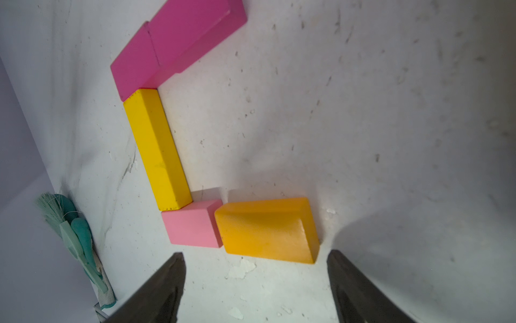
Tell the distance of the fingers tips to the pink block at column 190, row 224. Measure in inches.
2.6 in
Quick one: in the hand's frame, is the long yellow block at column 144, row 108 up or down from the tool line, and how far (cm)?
5.8 cm up
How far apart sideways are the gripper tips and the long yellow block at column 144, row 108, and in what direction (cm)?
8.6 cm left
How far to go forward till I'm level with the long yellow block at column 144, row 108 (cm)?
7.6 cm
